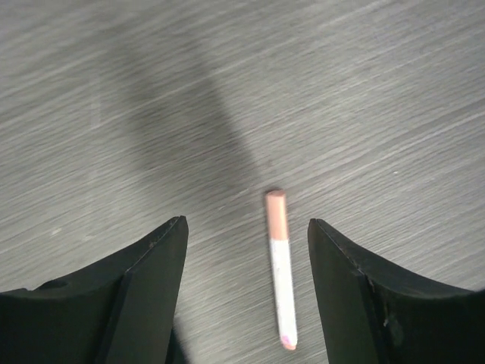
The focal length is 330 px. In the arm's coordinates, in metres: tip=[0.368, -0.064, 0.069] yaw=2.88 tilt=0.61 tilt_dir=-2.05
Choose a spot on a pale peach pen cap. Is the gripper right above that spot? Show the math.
Pale peach pen cap: pixel (275, 197)
Going straight down, the gripper lands at: (232, 190)
Gap right in the picture ≈ 0.026 m
Gap up in the picture ≈ -0.004 m
Picture right, in the arm's axes = (cos(yaw), sin(yaw)) = (cos(2.88), sin(2.88)) = (-0.966, 0.259)
Picture up, in the arm's axes = (-sin(yaw), cos(yaw)) = (-0.259, -0.966)
Move = gap right * picture right + gap up * picture up = 0.026 * (-0.966, 0.259) + (-0.004) * (-0.259, -0.966) = (-0.024, 0.011) m
Target = tip + move = (0.368, -0.064) + (-0.024, 0.011) = (0.344, -0.053) m
Distance to move = sqrt((-0.024)^2 + 0.011^2) = 0.026 m
Lined up (within 0.02 m)? 0.026 >= 0.02, so no
